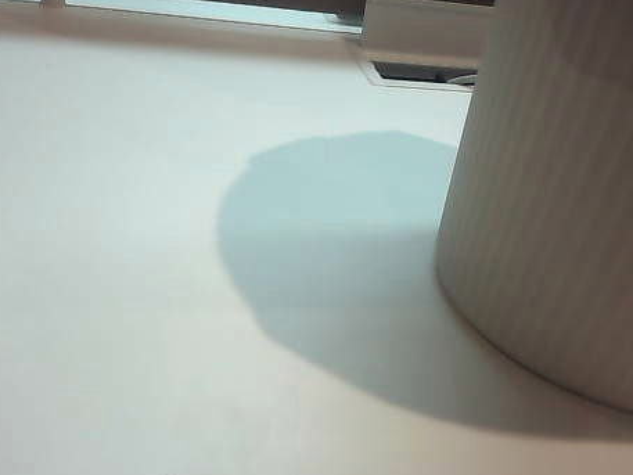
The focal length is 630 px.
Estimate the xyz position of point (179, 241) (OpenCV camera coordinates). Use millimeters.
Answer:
(-77, 2, 354)

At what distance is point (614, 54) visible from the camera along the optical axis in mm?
223

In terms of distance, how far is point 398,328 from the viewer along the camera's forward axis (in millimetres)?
319

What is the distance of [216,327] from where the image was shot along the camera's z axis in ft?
0.98

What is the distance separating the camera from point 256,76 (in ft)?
1.91

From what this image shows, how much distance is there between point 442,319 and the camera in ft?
1.08

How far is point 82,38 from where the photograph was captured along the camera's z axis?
23.32 inches

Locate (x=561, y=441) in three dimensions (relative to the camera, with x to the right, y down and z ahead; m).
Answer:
(0.107, 0.089, 0.272)

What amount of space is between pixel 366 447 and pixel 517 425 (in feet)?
0.24

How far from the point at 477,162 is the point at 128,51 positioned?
1.292 ft

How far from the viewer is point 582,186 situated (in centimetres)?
24.8

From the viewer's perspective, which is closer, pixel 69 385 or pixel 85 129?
pixel 69 385

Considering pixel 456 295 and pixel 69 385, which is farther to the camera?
pixel 456 295

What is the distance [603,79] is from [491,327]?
129 millimetres

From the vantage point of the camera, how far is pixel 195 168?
0.43 metres

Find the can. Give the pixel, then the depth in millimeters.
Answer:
(605, 191), 241 millimeters

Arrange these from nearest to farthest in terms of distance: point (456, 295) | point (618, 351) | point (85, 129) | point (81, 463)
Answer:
point (81, 463) < point (618, 351) < point (456, 295) < point (85, 129)

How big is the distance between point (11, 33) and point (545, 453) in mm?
555
